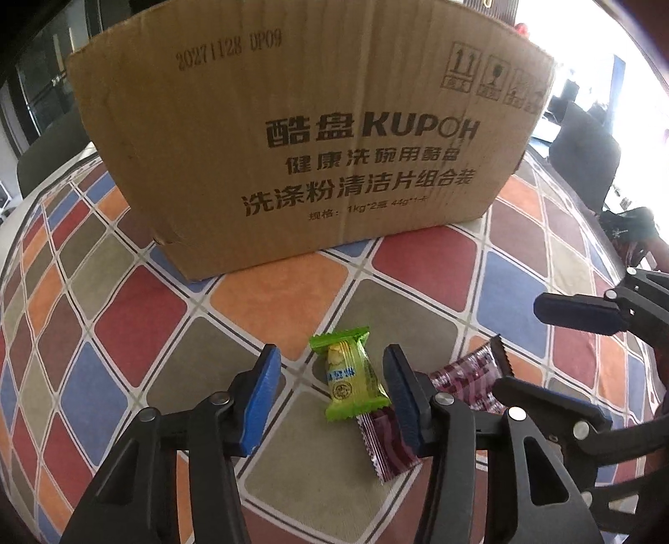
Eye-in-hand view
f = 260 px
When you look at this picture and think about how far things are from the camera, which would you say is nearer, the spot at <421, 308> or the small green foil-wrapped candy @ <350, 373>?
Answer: The small green foil-wrapped candy @ <350, 373> is in front.
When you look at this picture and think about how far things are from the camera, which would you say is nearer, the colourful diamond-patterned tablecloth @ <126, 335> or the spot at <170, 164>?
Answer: The spot at <170, 164> is in front.
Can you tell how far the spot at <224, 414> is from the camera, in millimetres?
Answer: 69 millimetres or so.
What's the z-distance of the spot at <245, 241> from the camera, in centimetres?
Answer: Its depth is about 13.1 centimetres.
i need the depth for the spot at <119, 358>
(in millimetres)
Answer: I'd estimate 123 millimetres.
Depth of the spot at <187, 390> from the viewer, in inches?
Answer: Close to 4.7 inches.
